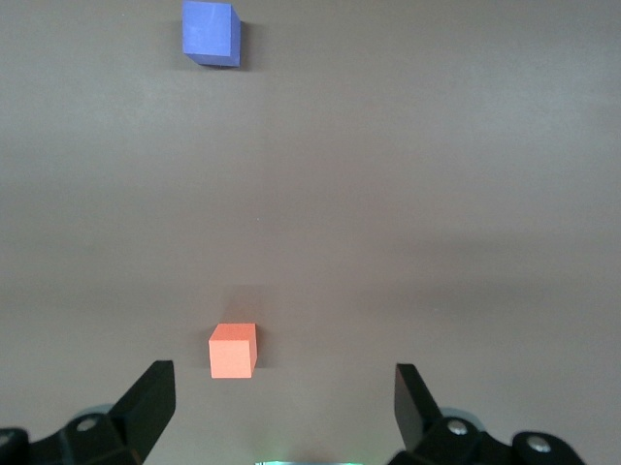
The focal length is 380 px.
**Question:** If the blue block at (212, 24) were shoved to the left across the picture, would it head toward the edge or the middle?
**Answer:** the edge

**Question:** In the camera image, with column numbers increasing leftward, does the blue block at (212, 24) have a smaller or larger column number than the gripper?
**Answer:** larger

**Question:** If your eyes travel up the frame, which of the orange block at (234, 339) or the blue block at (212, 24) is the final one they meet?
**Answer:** the blue block

